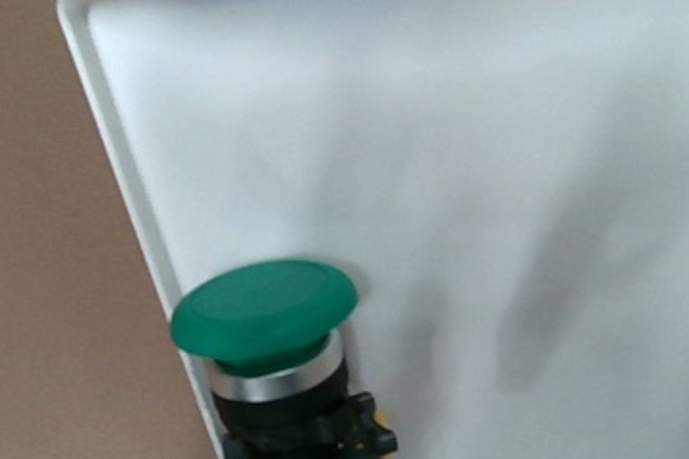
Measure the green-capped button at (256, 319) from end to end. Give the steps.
Real size: about 5.1 cm
Edge pixels: (174, 340), (356, 295)
Apparent size = sqrt((356 - 174)^2 + (340 - 295)^2) = 187 px
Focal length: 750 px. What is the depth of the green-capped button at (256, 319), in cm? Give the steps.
Distance = focal length * real size / apparent size = 750 * 5.1 / 187 = 20.5 cm
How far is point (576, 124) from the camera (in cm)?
21.4
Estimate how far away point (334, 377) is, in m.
0.202
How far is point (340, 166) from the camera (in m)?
0.222
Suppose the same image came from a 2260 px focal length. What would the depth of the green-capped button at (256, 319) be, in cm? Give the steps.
Distance = focal length * real size / apparent size = 2260 * 5.1 / 187 = 61.6 cm
